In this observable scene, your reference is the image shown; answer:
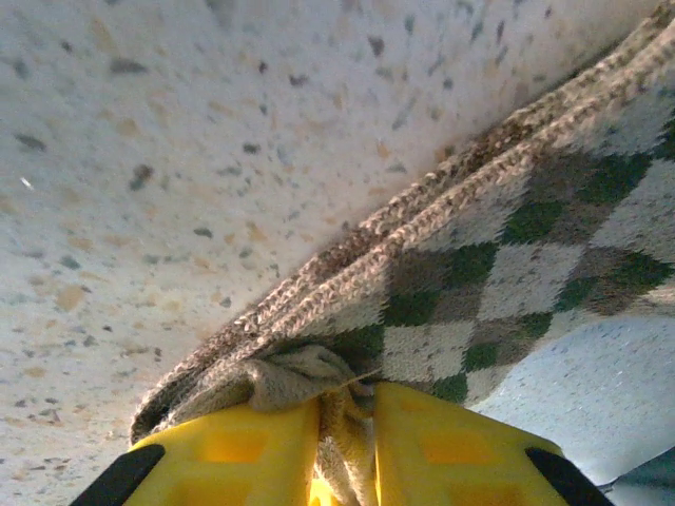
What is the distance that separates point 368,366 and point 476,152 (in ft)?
0.17

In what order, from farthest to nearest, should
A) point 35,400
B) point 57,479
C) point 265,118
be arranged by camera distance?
point 57,479, point 35,400, point 265,118

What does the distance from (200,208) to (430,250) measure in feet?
0.14

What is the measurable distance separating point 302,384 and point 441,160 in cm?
4.8

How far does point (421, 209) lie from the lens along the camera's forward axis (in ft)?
0.24

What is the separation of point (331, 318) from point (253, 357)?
0.054 ft

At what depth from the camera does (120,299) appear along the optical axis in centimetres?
6.7

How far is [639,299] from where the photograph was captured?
119 millimetres

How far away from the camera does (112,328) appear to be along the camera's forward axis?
0.232 ft

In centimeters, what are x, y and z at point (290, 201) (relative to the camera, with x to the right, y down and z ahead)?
(-0.7, -0.8, 6.5)

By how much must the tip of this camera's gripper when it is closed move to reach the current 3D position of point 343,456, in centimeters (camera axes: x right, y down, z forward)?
(0.0, 1.3, 0.0)

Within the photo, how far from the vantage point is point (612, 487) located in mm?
543

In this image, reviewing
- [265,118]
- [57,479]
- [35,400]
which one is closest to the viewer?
[265,118]

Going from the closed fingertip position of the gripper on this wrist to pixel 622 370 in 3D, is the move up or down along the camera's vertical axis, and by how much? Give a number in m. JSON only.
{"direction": "down", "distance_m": 0.023}

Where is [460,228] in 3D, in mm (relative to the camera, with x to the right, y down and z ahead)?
(23, -4, 75)

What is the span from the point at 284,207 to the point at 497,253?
0.150 ft

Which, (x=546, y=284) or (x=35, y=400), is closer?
(x=35, y=400)

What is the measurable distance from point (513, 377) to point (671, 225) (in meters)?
0.08

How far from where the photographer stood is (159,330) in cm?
7.5

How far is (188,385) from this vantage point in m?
0.08

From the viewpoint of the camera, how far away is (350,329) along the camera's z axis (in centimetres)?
8.2

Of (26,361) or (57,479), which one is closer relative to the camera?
(26,361)

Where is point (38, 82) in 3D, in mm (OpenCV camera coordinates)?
(-32, -18, 44)

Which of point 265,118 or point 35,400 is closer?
point 265,118

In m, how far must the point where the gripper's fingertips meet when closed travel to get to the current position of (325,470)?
0.02

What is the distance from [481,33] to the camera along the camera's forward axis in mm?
57

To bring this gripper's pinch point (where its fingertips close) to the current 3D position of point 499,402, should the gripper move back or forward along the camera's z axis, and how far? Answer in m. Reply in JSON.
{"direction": "forward", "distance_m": 0.072}
